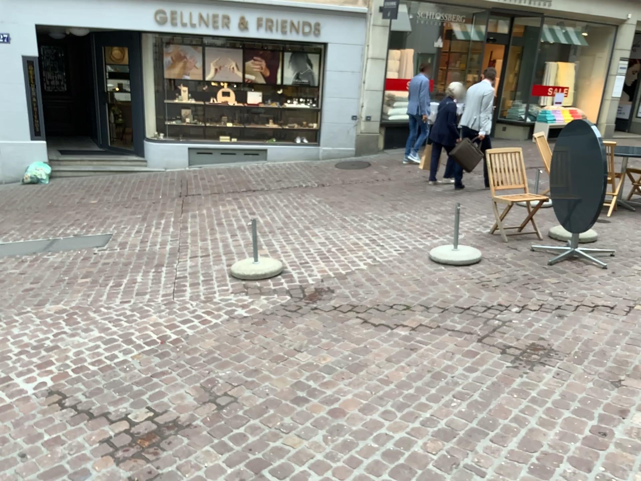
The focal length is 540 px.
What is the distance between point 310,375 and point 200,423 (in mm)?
677

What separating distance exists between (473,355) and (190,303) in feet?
6.97

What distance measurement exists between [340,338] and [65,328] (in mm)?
1918

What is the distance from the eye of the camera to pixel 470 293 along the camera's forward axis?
4.17m

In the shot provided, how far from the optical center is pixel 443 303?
398 centimetres

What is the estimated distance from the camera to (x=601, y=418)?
2.52 m

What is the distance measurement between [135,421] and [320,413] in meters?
0.90

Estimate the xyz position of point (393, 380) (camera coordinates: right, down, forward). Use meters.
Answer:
(0.42, 0.76, 2.90)

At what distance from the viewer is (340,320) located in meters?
3.72

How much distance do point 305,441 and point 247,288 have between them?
84.3 inches

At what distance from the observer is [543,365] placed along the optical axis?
3.01 meters

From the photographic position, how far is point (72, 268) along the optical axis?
197 inches

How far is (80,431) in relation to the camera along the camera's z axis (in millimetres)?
2549

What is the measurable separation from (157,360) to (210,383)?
1.52ft

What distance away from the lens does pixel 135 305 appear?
4098 mm

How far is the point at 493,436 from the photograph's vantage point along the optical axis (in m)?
2.41

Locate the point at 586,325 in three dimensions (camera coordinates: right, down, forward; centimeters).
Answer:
(178, 56, 354)

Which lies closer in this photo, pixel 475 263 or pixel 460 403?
pixel 460 403

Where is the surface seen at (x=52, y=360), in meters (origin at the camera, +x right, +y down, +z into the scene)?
(-1.59, 0.73, 3.26)
